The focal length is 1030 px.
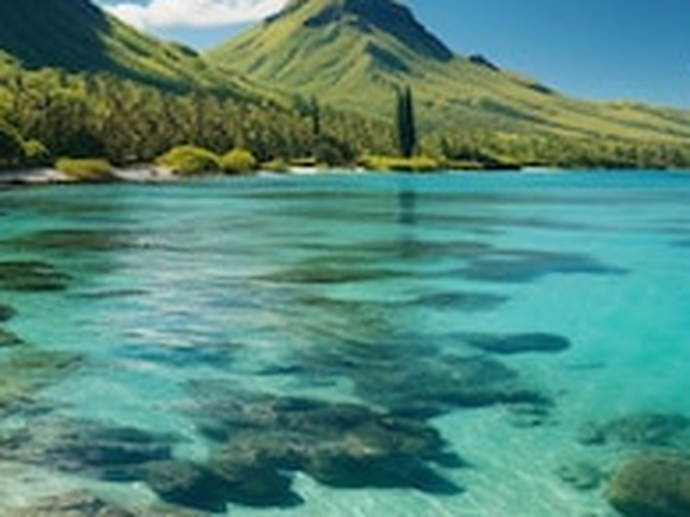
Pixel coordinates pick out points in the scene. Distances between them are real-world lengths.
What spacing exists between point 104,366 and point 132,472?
28.0ft

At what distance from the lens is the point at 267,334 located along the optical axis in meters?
29.7

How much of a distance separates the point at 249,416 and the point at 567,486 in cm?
664

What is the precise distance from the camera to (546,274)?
4695cm

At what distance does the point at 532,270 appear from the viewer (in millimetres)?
48141

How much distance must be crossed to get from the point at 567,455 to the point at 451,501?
3500 mm

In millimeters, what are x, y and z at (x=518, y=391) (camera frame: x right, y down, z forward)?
(3967, 3108, 23689)

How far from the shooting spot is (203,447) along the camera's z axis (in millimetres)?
18542

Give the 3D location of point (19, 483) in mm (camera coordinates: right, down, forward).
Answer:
(-5201, 3601, 16008)

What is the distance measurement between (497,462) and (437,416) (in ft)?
9.25

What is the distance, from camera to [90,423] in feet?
64.8

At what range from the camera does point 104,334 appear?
29.3 m

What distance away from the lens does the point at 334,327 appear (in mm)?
31118

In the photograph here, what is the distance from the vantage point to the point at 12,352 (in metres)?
26.4

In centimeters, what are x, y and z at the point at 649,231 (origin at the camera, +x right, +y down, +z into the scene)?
(2096, -160, 7264)

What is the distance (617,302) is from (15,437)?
84.8 feet

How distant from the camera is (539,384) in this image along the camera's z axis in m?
24.6
